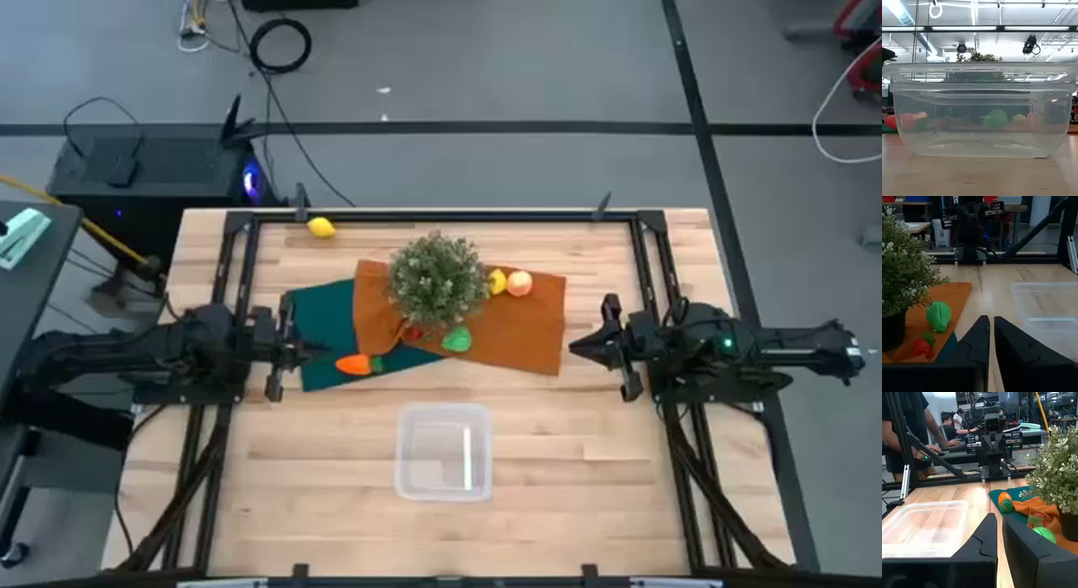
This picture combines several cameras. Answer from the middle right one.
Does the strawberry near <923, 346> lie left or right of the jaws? left
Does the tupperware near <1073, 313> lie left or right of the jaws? right
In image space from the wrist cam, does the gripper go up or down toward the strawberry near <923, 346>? I'd say down.
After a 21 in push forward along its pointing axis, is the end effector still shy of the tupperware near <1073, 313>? No
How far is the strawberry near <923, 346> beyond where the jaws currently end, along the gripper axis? Estimated 6.0 in.
